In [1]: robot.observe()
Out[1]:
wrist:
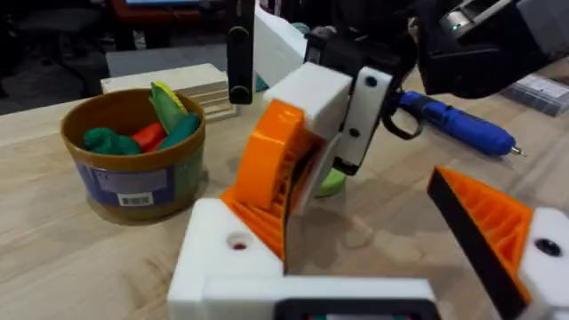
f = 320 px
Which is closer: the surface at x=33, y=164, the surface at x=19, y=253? The surface at x=19, y=253 is in front.
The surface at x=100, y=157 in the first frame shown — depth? I'd say 0.283 m.
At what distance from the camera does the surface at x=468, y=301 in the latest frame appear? 0.321 m, roughly.
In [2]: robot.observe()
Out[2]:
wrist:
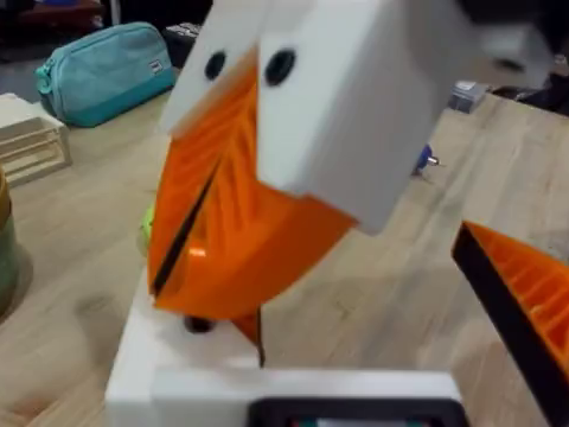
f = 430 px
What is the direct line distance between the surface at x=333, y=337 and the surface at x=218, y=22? About 0.264 m, straight-line.
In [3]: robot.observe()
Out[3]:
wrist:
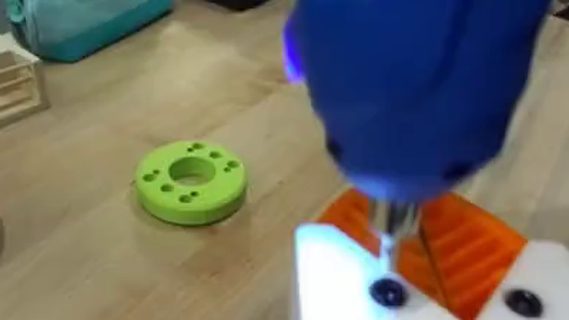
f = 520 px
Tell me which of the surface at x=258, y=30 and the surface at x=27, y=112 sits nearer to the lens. The surface at x=27, y=112.
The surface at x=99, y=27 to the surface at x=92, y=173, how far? That's roughly 0.239 m.
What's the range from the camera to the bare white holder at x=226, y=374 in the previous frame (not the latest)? It's 0.100 m away.
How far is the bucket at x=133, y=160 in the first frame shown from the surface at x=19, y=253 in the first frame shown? Looks like 0.150 m.
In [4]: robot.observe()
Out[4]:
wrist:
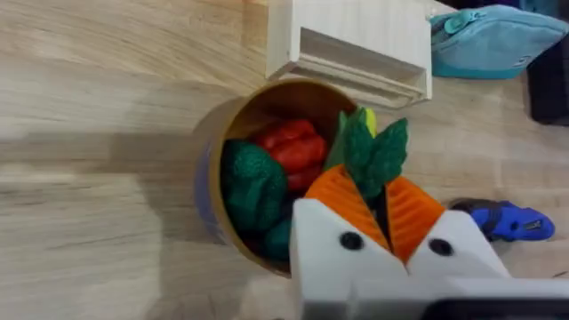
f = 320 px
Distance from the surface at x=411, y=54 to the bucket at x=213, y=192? Approximately 0.280 m.
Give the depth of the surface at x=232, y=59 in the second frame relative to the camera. 0.146 m, roughly.
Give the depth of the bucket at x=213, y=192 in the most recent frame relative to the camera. I'd estimate 0.186 m.
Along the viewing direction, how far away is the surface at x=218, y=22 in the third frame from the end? About 0.165 m.
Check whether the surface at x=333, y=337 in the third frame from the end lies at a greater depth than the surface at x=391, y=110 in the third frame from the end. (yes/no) yes
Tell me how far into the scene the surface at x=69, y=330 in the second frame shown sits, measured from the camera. Looks like 0.317 m.
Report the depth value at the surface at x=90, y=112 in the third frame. The surface at x=90, y=112 in the third frame sits about 0.502 m away.
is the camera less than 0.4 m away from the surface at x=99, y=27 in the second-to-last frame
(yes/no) no
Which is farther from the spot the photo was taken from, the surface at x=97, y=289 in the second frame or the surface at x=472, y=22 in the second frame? That would be the surface at x=97, y=289 in the second frame.
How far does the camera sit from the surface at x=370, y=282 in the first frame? That's 0.090 m.
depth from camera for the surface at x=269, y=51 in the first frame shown 0.281 m.
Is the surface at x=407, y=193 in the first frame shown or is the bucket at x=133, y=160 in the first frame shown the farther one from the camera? The surface at x=407, y=193 in the first frame shown is the more distant one.
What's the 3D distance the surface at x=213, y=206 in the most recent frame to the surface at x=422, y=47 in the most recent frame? I'd say 0.305 m.
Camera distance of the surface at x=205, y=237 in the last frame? Looks like 0.278 m.
